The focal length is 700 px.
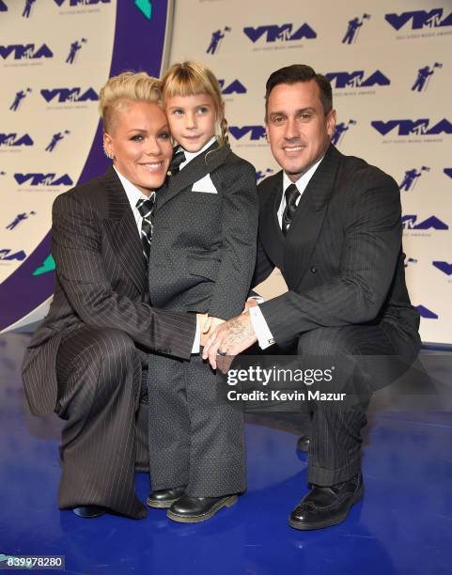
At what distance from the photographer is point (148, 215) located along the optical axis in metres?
2.47

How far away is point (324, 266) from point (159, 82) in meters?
0.89

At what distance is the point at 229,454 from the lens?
2.27 meters

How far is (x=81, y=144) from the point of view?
5965 mm

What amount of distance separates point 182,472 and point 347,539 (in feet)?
1.98

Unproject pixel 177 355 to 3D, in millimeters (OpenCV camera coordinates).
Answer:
(-161, 225, 2299)

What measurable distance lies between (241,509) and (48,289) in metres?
3.76

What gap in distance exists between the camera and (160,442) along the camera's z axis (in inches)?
92.4

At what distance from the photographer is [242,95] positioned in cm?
557

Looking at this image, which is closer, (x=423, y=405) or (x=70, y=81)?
(x=423, y=405)

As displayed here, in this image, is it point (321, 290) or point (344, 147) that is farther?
point (344, 147)

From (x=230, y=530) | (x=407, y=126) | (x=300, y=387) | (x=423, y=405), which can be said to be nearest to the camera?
(x=230, y=530)

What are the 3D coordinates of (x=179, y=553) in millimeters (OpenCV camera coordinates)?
(-130, 752, 1967)

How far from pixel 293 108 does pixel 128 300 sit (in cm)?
94

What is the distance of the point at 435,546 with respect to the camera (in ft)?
6.55

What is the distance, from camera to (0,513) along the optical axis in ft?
7.19

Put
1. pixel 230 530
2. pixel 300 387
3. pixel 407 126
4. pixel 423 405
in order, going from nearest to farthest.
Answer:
pixel 230 530
pixel 300 387
pixel 423 405
pixel 407 126

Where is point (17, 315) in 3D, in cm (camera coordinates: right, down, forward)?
(-165, 22, 552)

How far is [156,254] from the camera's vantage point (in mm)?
2375

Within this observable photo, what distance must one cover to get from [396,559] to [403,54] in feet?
13.4

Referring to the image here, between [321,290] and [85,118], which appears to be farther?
[85,118]

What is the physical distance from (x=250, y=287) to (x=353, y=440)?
0.70 metres

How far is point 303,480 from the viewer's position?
8.27ft
